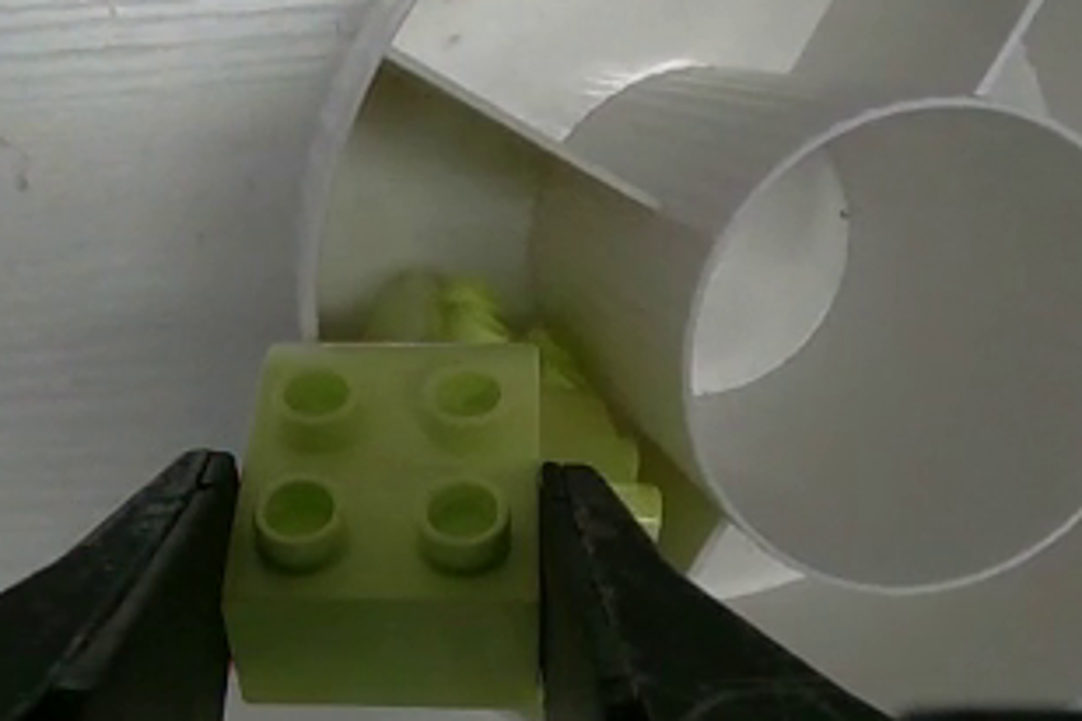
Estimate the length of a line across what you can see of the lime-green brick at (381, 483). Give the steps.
Real size ≈ 3.9 cm
Edges: (381, 344), (381, 701)
Size in the image = 701 - 344 = 357 px
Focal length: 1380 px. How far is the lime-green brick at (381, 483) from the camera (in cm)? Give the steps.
Distance = focal length * real size / size in the image = 1380 * 3.9 / 357 = 15.1 cm
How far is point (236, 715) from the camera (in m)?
0.291
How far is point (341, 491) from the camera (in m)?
0.137
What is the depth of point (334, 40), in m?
0.263
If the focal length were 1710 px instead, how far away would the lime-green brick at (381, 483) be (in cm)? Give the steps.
Distance = focal length * real size / size in the image = 1710 * 3.9 / 357 = 18.7 cm
